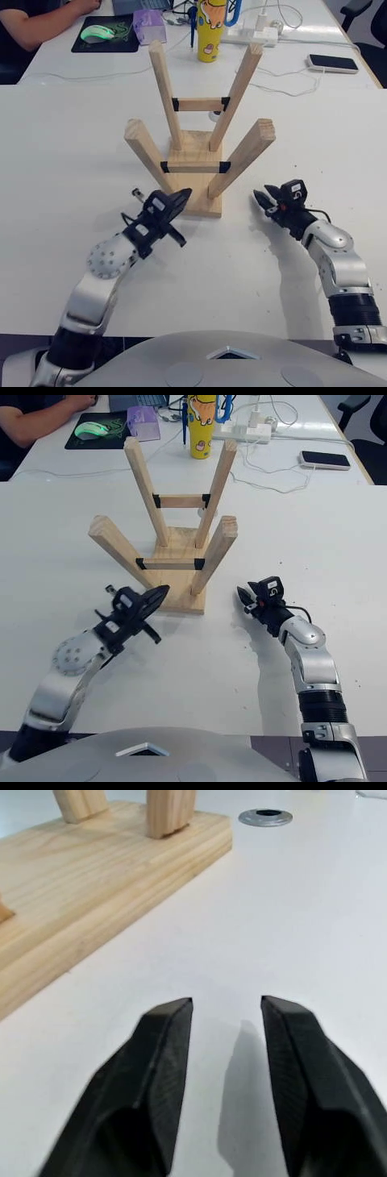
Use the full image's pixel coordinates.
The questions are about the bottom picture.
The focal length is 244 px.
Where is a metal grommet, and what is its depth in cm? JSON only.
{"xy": [267, 818], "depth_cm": 27.1}
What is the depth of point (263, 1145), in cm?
7.6
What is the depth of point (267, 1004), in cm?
9.2
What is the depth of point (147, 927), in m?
0.155
